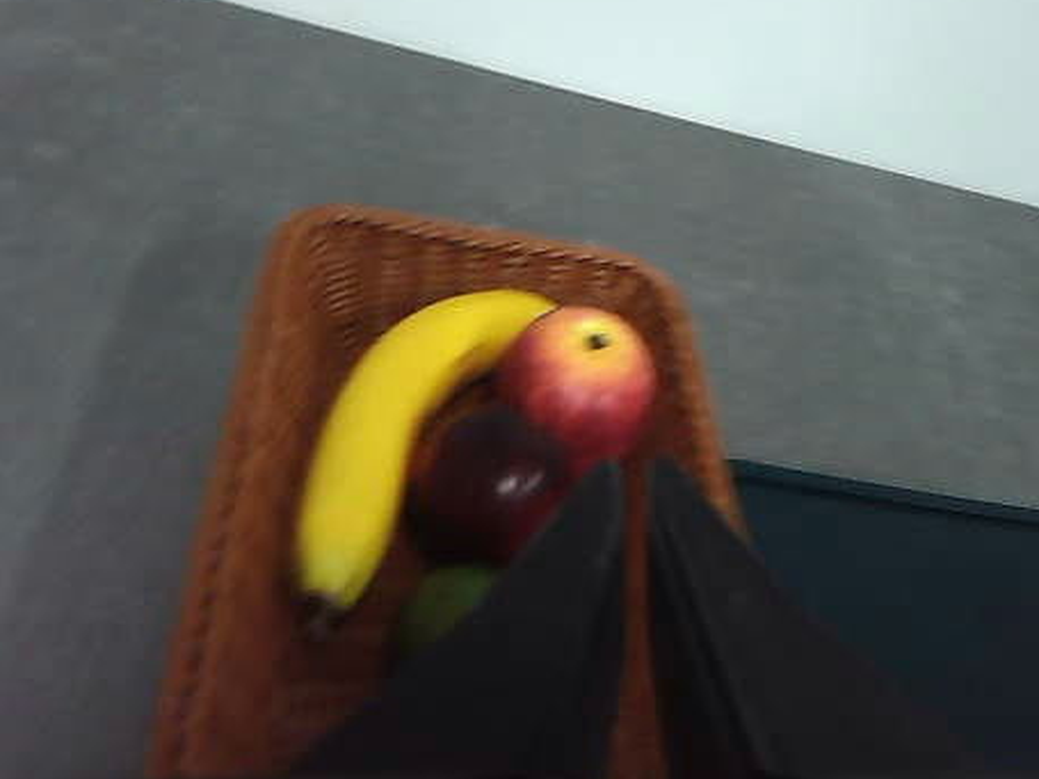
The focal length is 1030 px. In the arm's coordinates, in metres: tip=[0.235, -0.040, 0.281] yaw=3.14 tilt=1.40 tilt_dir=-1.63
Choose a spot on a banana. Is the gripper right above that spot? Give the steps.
Banana: at (391, 414)
Spot straight below the gripper: below the picture
Offset right in the picture ≈ -0.038 m
Offset up in the picture ≈ 0.228 m
Picture right, in the arm's axes = (cos(yaw), sin(yaw)) = (cos(3.14), sin(3.14)) = (-1.000, 0.002)
Picture up, in the arm's axes = (-sin(yaw), cos(yaw)) = (-0.002, -1.000)
Move = offset right × picture right + offset up × picture up = -0.038 × (-1.000, 0.002) + 0.228 × (-0.002, -1.000) = (0.038, -0.228) m
Goal = tip + move = (0.235, -0.040) + (0.038, -0.228) = (0.273, -0.268) m
Length of the move = √(0.038² + (-0.228)²) = 0.231 m
Lined up (within 0.02 m)? 0.231 ≥ 0.02, so no
